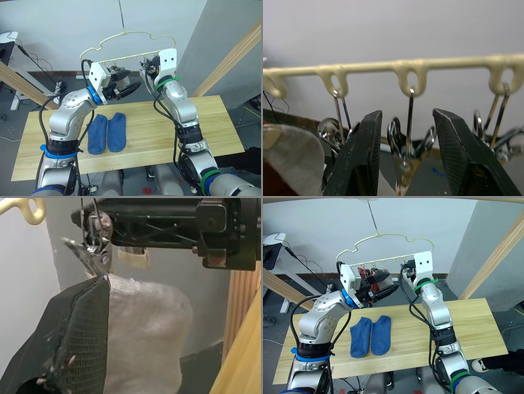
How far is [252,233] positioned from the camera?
130 millimetres

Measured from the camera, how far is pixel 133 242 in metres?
0.151

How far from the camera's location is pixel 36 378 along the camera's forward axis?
6.7 centimetres

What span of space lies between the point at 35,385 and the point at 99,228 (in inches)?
3.75

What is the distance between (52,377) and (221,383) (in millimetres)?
293

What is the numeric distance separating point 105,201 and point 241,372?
0.255 metres

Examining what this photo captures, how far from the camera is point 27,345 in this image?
7.4cm

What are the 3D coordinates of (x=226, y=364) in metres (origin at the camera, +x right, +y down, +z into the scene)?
(0.098, 0.069, 0.348)

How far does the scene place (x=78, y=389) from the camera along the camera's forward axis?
0.075 meters

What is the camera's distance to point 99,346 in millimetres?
92

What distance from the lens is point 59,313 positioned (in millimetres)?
81

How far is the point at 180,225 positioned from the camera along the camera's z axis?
0.139 meters

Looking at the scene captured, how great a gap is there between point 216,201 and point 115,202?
0.151ft

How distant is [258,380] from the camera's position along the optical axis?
1.091ft

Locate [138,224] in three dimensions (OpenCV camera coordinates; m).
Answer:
(0.004, -0.031, 0.146)

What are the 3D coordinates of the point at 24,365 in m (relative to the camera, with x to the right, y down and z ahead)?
(-0.020, 0.013, 0.070)
